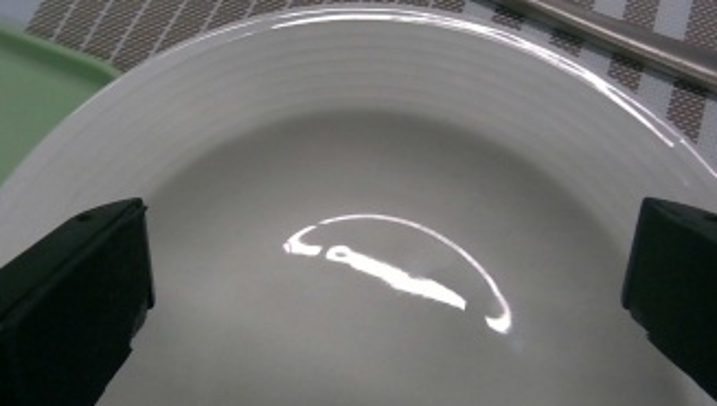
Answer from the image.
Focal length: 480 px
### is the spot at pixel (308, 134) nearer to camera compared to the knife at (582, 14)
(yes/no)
Yes

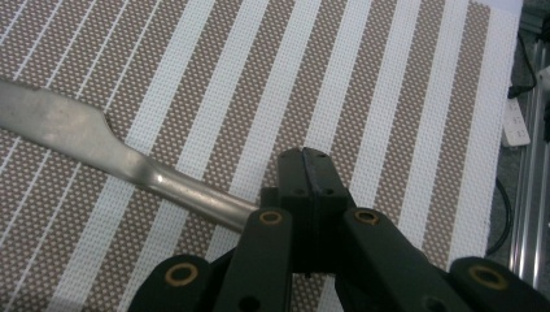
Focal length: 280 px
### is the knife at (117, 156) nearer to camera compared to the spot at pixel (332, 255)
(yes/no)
No

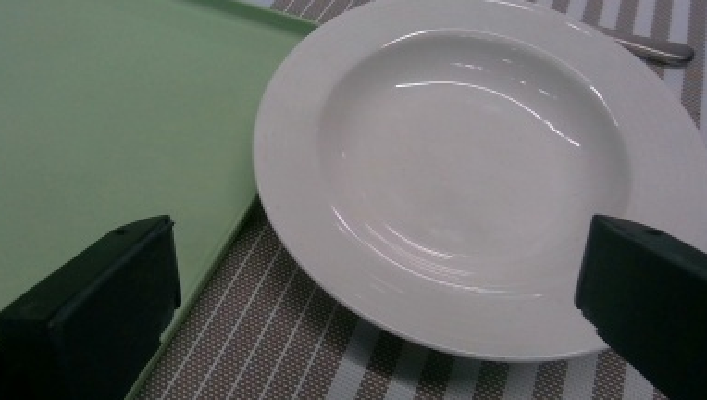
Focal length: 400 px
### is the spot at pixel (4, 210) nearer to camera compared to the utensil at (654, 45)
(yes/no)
Yes

